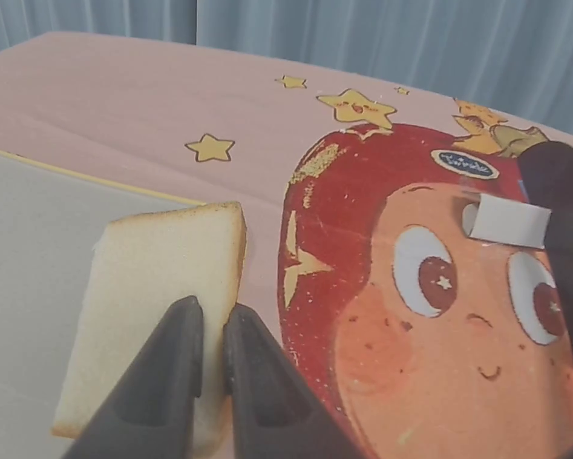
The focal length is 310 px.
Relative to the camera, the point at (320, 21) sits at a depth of 75.7 centimetres.
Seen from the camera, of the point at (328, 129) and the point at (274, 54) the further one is the point at (274, 54).
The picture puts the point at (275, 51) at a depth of 81.3 centimetres.
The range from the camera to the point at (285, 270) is 16.9 centimetres.
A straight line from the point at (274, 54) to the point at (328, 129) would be 69.2 centimetres long.
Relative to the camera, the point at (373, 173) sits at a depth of 23.6 centimetres.
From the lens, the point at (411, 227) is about 20.4 centimetres away.
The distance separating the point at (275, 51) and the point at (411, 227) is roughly 79.8 centimetres.
